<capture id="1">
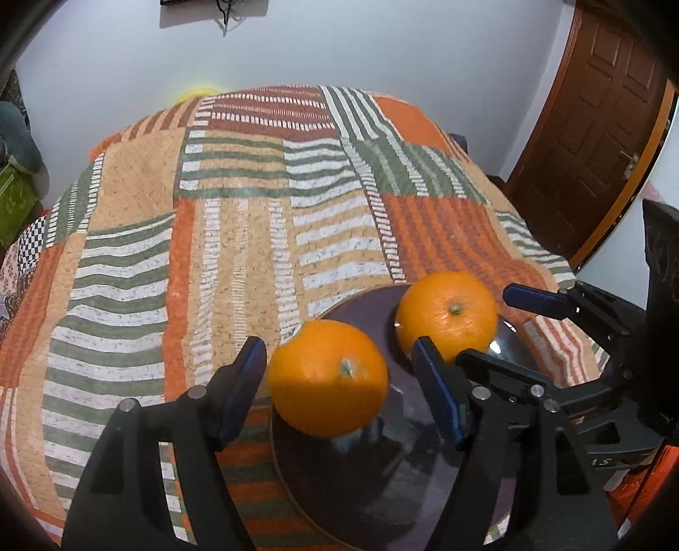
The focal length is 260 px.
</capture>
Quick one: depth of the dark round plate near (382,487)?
112 mm

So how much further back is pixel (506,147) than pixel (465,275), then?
1382 mm

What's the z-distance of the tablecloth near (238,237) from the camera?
219 mm

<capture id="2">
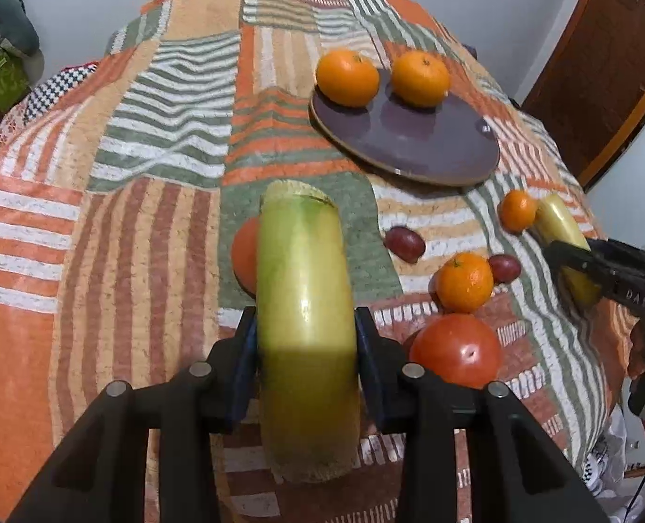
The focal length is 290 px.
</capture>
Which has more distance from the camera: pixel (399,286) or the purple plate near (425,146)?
The purple plate near (425,146)

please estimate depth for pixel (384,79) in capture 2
276 mm

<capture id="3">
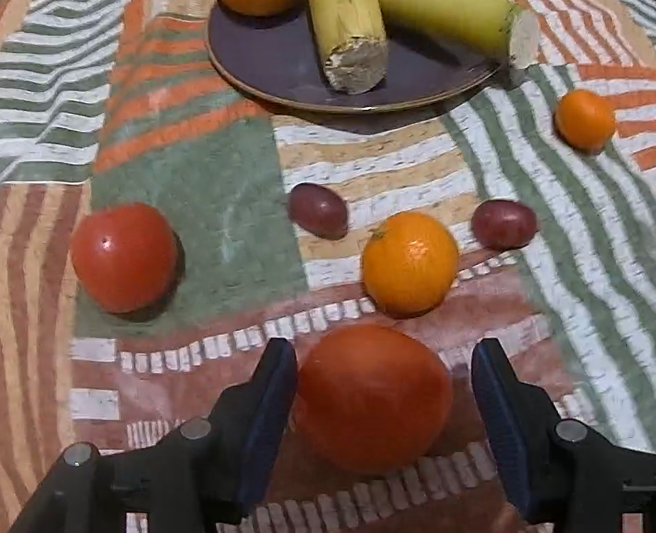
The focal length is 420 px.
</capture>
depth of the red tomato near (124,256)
149 mm

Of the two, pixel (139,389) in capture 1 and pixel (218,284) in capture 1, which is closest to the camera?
Pixel (139,389) in capture 1

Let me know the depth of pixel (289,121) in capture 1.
317 mm

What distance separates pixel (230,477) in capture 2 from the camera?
95 mm

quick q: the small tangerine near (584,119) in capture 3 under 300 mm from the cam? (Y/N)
Y

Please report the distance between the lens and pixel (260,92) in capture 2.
243 mm

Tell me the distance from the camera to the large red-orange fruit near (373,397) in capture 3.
111 mm

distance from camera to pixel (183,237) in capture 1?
200 mm

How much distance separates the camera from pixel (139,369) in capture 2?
122 mm

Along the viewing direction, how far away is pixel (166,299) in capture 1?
172 mm

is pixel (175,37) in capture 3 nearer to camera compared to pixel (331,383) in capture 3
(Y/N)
N

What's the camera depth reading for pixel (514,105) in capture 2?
1628 mm

